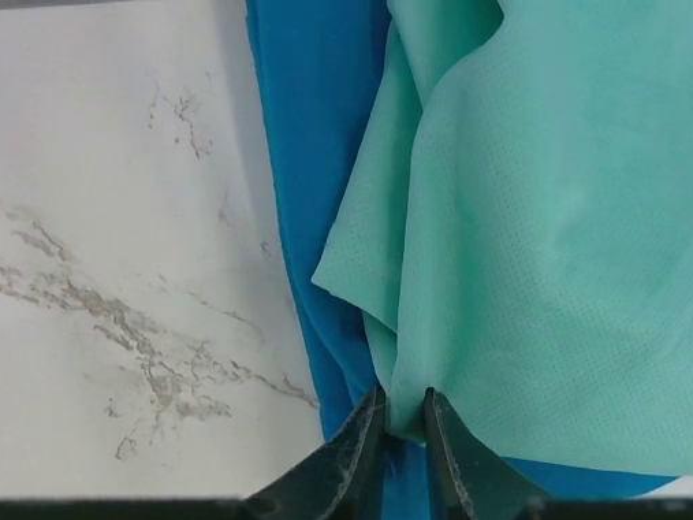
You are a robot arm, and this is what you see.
- Hey, is the hand aimed at the blue cloth at <317, 48> to within about 4 cm?
a. No
b. Yes
- a
- Hey, is the hand aimed at the mint cloth at <591, 236> to within about 3 cm?
a. No
b. Yes
- a
- Question for the scene: gripper goes 20 cm ahead in its facing direction — is the blue cloth at <317, 48> still beyond it?
a. No
b. Yes
- a
